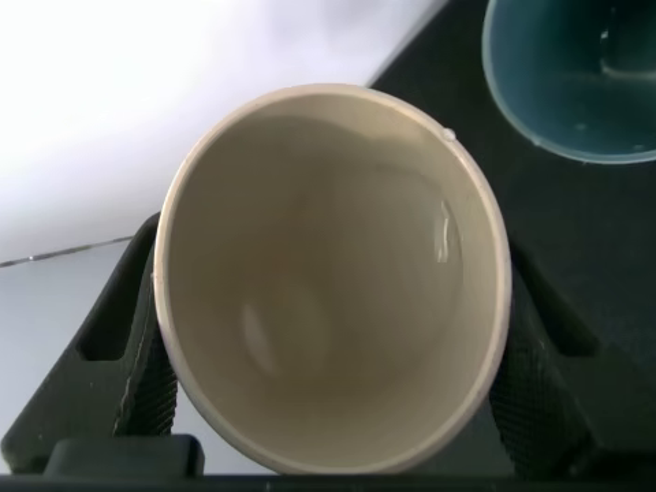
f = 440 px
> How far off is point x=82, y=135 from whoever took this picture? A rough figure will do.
Somewhere near 10 inches.
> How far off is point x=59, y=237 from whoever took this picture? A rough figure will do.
Somewhere near 13 inches.
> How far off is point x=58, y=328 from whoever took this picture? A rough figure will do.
Somewhere near 12 inches.
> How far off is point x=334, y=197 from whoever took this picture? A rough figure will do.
Somewhere near 5 inches.
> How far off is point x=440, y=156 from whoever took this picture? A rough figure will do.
Somewhere near 4 inches.
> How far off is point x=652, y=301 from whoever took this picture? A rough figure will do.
Somewhere near 8 inches.
